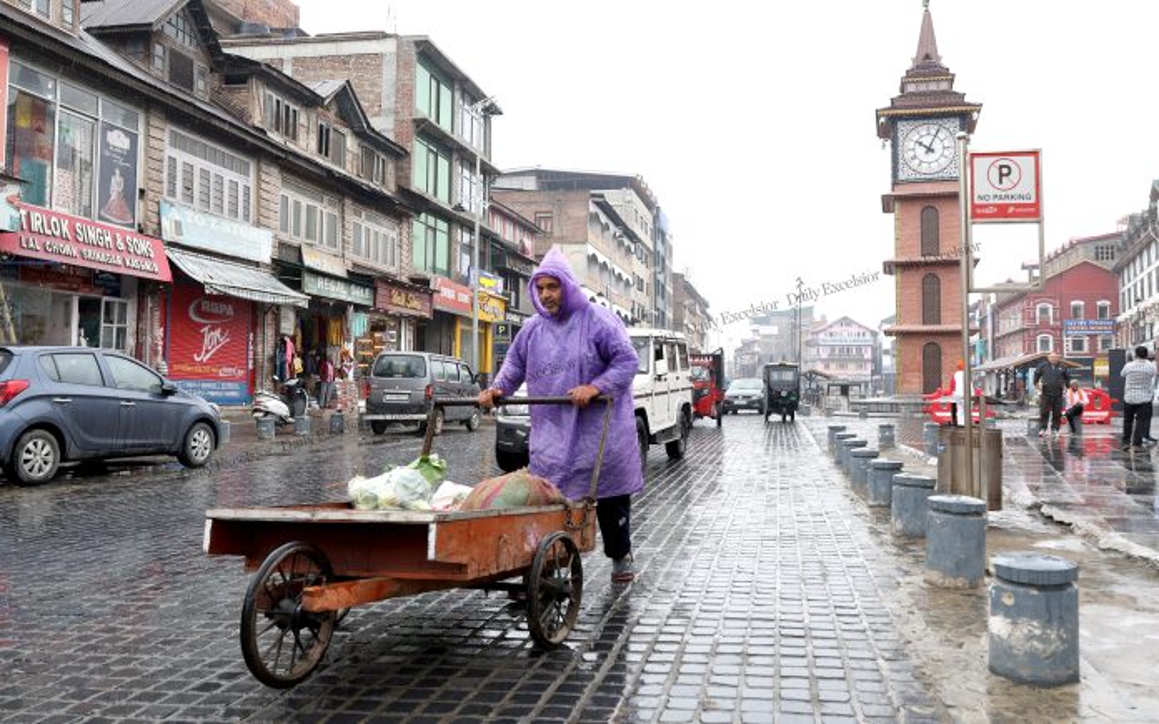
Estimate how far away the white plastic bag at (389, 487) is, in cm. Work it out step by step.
Endpoints: (346, 487), (432, 487)
Real size ~ 39.3 cm
Apparent size = 432 - 346 = 86 px
Focal length ~ 930 px
Distance from the camera = focal length * real size / apparent size = 930 * 39.3 / 86 = 425.0 cm
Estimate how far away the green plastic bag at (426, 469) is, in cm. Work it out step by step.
Endpoints: (413, 460), (440, 484)
Real size ~ 18.7 cm
Apparent size = sqrt((440 - 413)**2 + (484 - 460)**2) = 36 px
Distance from the camera = focal length * real size / apparent size = 930 * 18.7 / 36 = 483.1 cm
